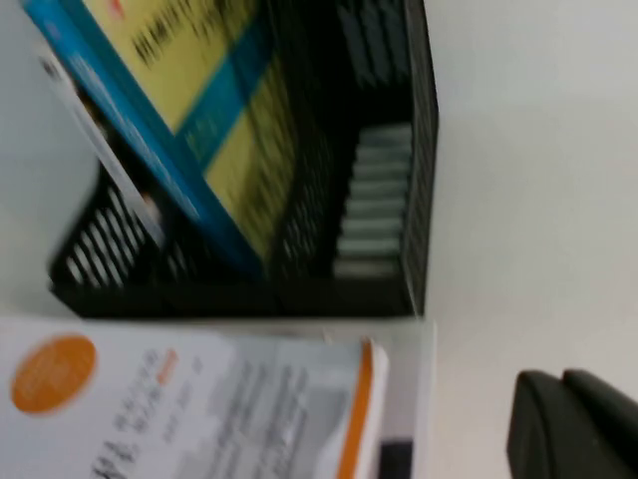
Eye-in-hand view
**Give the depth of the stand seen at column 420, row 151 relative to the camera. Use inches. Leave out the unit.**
16.8

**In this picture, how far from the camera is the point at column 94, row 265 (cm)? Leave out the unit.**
46.9

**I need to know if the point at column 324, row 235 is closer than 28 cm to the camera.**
nope

